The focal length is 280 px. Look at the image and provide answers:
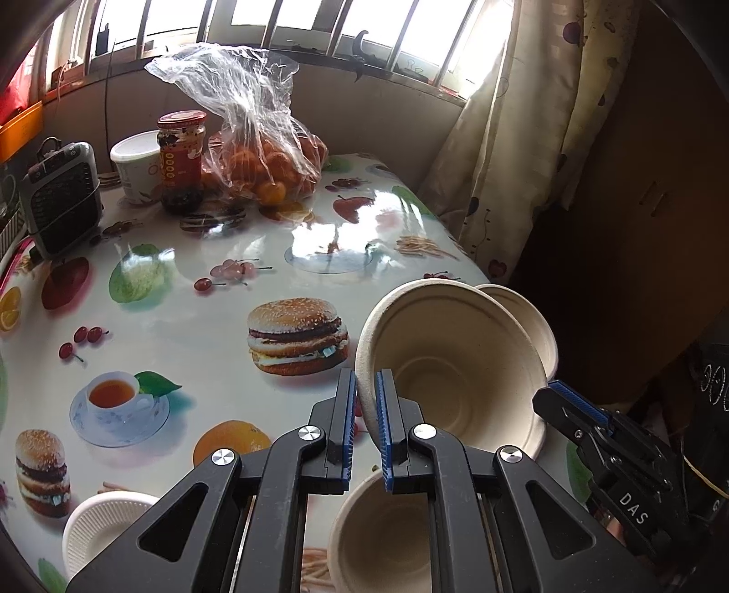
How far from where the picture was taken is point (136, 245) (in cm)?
25.4

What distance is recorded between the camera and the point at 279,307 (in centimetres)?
26.6

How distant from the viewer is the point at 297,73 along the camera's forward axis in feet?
1.346

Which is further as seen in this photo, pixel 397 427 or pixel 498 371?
pixel 498 371

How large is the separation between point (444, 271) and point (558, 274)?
27.87 inches

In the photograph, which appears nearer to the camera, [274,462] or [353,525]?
[274,462]

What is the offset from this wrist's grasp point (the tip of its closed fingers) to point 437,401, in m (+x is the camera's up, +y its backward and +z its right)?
(-0.029, -0.046, 0.051)

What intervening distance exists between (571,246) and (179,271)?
1.034 m

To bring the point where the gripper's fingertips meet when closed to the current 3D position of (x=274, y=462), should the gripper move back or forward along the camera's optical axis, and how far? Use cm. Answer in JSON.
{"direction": "back", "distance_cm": 6.4}

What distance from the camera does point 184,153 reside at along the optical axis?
25.0 centimetres

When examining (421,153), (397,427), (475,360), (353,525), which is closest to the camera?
(397,427)

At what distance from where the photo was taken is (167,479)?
13.7 cm

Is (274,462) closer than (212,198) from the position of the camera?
Yes

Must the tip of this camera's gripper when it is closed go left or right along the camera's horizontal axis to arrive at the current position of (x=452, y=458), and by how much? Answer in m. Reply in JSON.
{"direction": "right", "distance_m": 0.025}

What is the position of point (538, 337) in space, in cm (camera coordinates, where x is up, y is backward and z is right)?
(-3.7, -28.1, 20.7)

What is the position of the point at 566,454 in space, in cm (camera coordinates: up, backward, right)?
(-17.6, -23.3, 24.4)

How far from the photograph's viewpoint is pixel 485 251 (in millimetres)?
546

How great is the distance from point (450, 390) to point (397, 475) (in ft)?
0.417

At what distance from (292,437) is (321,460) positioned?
0.039ft

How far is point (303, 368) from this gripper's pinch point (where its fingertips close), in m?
0.116

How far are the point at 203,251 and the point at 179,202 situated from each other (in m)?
0.098

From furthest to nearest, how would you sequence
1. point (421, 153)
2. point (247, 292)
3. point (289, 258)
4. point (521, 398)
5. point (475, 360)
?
1. point (421, 153)
2. point (289, 258)
3. point (247, 292)
4. point (475, 360)
5. point (521, 398)

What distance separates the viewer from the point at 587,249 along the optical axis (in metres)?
0.687

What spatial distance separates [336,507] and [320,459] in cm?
13.8

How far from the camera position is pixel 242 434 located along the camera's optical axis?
7.14 inches

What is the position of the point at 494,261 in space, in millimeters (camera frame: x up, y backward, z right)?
(96, -553, 284)

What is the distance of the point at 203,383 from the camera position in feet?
0.641
